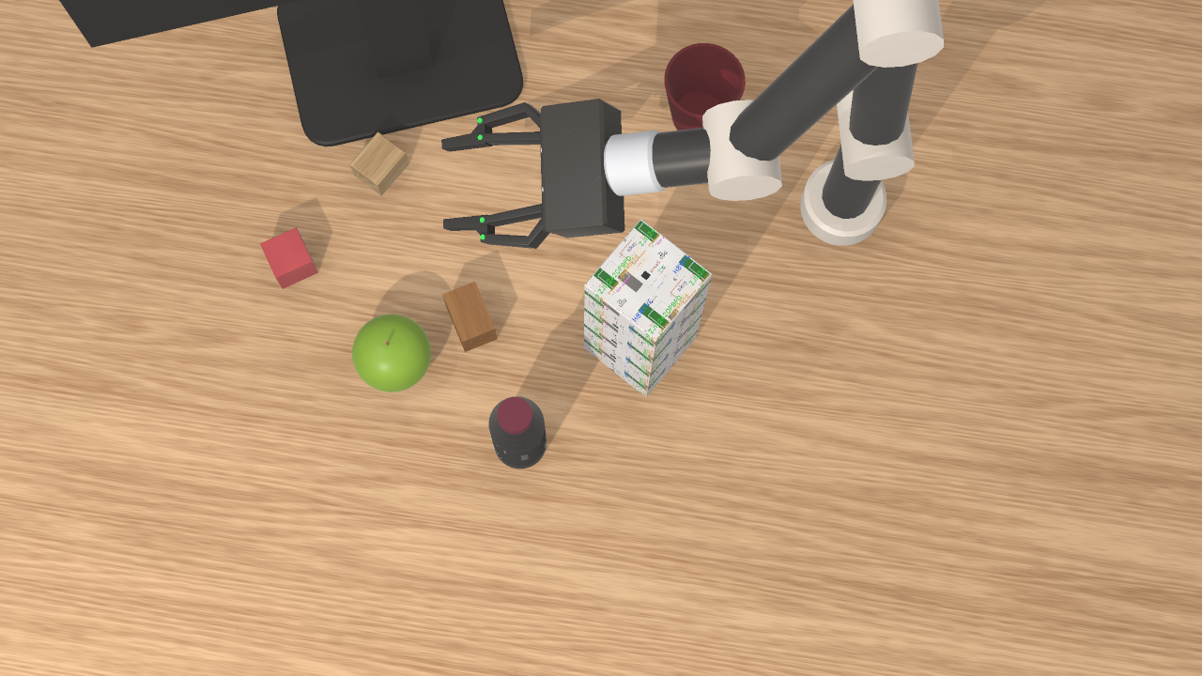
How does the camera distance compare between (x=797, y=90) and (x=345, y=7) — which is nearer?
(x=797, y=90)

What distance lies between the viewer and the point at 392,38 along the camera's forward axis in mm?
1512

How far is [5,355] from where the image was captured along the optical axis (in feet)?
4.999

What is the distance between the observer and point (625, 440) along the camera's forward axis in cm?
150.9

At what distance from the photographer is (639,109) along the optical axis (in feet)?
5.227

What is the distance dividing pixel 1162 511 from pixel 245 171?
3.019 feet

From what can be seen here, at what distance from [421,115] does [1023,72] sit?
593 millimetres

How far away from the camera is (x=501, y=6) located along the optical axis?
1609 mm

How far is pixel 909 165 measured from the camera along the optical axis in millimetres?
1373

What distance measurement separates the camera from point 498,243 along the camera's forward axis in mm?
1401

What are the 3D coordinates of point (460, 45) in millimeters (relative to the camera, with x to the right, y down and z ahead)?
(-138, -287, 1598)

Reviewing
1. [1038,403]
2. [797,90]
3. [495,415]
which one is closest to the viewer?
[797,90]

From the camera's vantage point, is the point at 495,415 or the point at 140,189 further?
the point at 140,189

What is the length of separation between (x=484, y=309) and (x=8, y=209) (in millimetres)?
473

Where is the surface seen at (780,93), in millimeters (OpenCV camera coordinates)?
(137, -186, 1239)

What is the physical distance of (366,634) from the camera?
1462 mm

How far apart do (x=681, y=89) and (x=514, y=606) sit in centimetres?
51.9
